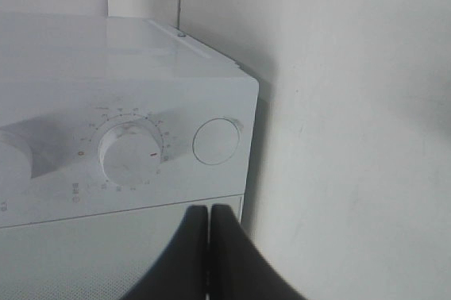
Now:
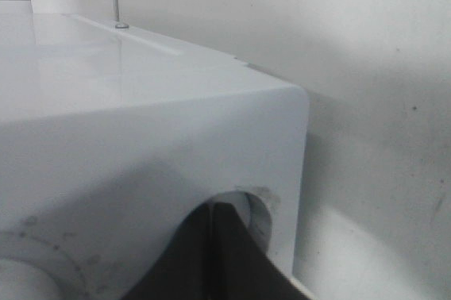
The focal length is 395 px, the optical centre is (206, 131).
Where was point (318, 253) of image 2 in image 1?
[265, 160]
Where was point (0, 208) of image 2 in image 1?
[142, 107]
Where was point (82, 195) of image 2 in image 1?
[166, 108]
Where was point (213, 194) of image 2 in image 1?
[214, 117]
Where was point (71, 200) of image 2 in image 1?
[163, 109]
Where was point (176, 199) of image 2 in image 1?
[199, 117]
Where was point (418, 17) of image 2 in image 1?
[300, 56]
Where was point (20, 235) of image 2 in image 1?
[146, 118]
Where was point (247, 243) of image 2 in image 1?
on the gripper
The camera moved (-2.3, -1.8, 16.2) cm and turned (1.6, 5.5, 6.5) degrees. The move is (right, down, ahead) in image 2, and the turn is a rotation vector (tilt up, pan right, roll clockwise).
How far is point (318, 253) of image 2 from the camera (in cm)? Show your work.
In image 1: (265, 160)
Lens distortion: small
Corrected for the turn = (265, 160) rotated by (-1.6, -5.5, -6.5) degrees = (230, 166)
Parallax in x = 230 − 318 = -88 px
Pixels from centre = 230 − 206 = 24 px
Depth = (focal length × move right − pixels from centre × move ahead) ÷ parallax = (395 × (-2.3) − 24 × 16.2) ÷ (-88) = (-908.5 − 388.8) ÷ (-88) = -1297.3 ÷ (-88) = 14.7 cm
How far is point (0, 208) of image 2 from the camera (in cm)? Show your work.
In image 1: (142, 107)
Lens distortion: small
Corrected for the turn = (142, 107) rotated by (-1.6, -5.5, -6.5) degrees = (101, 127)
Parallax in x = 101 − 0 = 101 px
Pixels from centre = 101 − 206 = -105 px
Depth = (focal length × move right − pixels from centre × move ahead) ÷ parallax = (395 × (-2.3) − (-105) × 16.2) ÷ 101 = (-908.5 − (-1701)) ÷ 101 = 792.5 ÷ 101 = 7.8 cm
